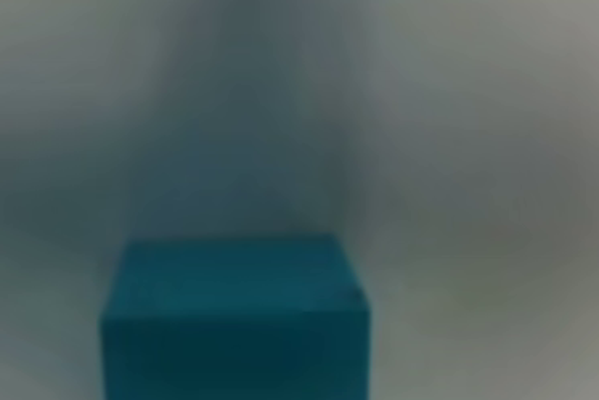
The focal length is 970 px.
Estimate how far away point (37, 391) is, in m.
0.193
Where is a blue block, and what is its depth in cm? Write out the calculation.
Position in the image: (236, 341)
Endpoints: (107, 398), (367, 389)
Size in the image = √((367 − 107)² + (398 − 389)²) = 260 px
Real size ≈ 4.0 cm
Depth = focal length × real size ÷ size in the image = 970 × 4.0 ÷ 260 = 14.9 cm
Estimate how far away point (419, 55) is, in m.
0.169
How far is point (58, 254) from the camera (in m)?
0.184
